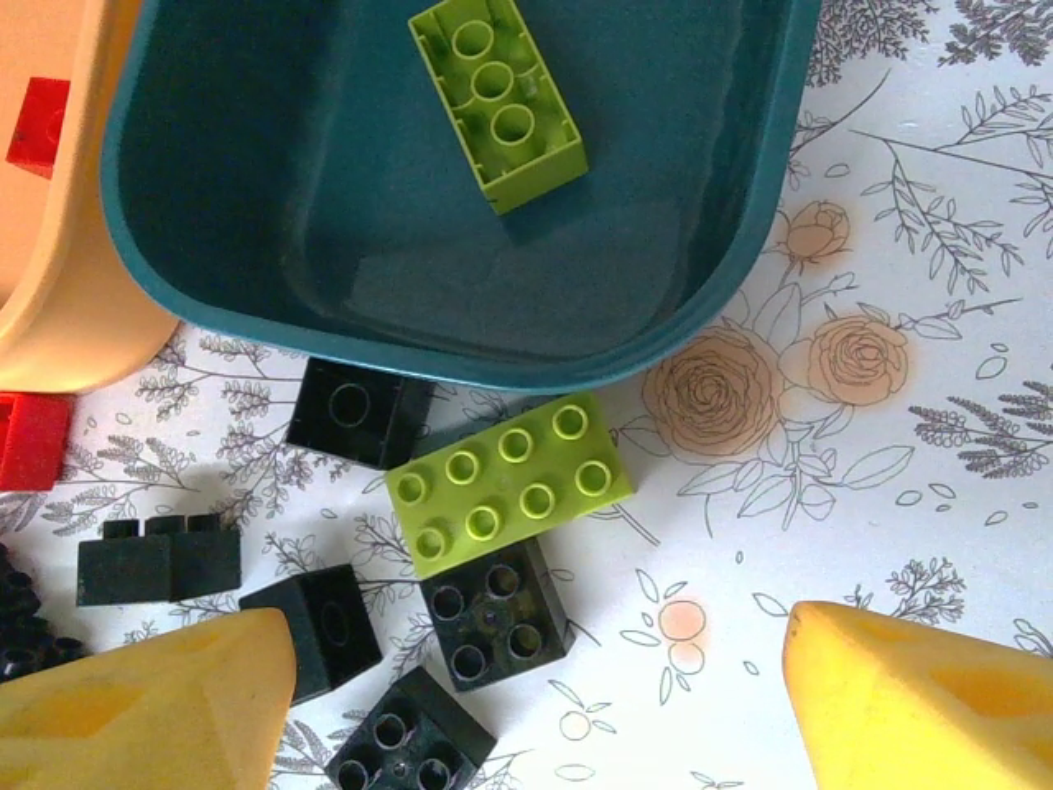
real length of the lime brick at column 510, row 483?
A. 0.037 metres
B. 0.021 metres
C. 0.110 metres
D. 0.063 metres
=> D
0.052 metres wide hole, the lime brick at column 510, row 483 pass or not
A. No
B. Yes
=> B
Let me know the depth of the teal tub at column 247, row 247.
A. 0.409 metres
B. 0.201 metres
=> B
